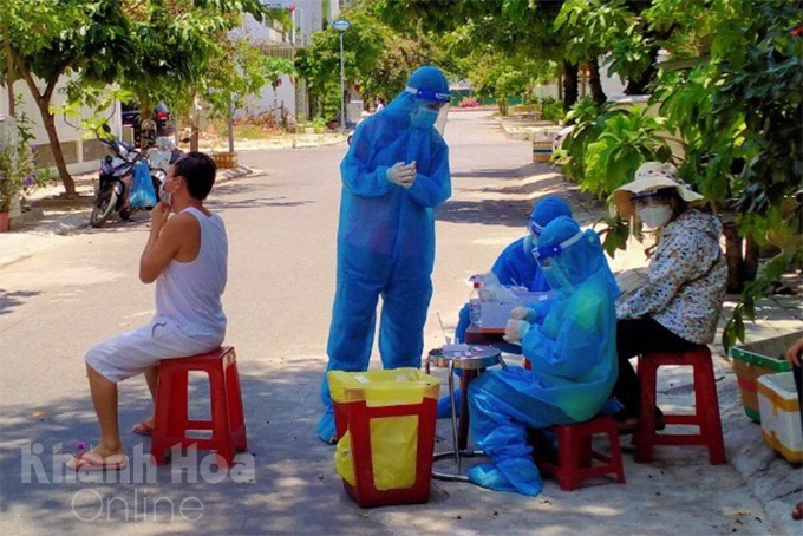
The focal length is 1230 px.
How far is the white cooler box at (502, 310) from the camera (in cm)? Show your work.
Edges: (477, 314), (552, 296)
Actual span ≈ 41.0 cm
Span in pixels = √((552 − 477)² + (314 − 296)²) = 77 px
Depth = focal length × actual span / span in pixels = 1230 × 41.0 / 77 = 654.9 cm
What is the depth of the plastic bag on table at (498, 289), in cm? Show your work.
Edges: (483, 274), (514, 302)
Actual span ≈ 22.0 cm
Span in pixels = √((514 − 483)² + (302 − 274)²) = 42 px
Depth = focal length × actual span / span in pixels = 1230 × 22.0 / 42 = 644.3 cm
